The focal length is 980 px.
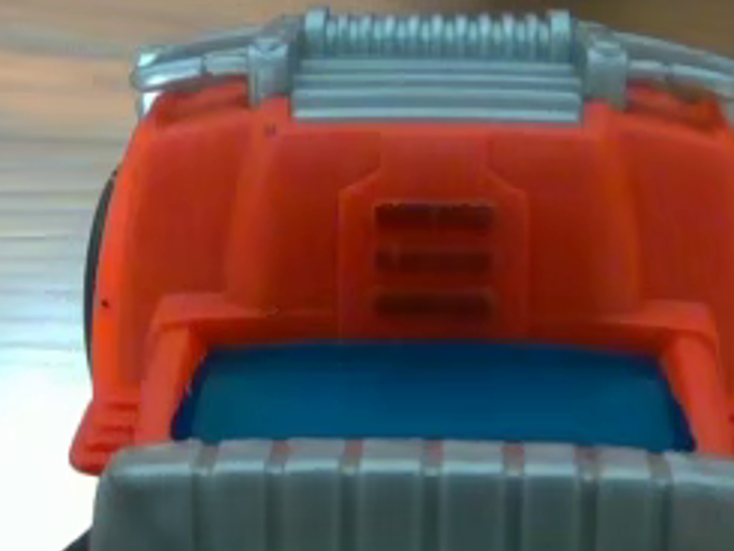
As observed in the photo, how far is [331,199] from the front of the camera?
7.5 centimetres

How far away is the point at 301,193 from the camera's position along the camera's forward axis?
75 mm

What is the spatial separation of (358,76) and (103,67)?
14.0 cm

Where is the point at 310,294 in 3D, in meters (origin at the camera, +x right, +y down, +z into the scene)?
(-0.004, 0.001, 0.074)

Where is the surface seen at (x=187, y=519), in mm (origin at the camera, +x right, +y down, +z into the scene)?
(-12, 16, 65)

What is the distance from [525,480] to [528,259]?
1.7cm

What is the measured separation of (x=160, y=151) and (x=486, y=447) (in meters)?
0.04

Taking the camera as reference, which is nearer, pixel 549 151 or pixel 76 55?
pixel 549 151

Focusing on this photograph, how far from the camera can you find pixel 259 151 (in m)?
0.08

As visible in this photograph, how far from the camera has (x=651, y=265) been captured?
0.07 m

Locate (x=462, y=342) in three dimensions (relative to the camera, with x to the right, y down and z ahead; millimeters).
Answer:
(7, 5, 73)

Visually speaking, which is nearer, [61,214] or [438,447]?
[438,447]

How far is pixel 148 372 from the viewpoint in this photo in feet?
0.24

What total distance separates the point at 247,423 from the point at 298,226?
0.01 m

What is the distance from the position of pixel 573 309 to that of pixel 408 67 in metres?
0.02

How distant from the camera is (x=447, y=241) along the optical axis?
0.07 m

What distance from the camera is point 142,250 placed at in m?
0.08

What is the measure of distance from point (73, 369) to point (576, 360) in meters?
0.17

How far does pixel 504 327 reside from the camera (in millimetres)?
73

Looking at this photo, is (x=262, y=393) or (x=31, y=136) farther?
(x=31, y=136)

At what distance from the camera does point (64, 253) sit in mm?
214
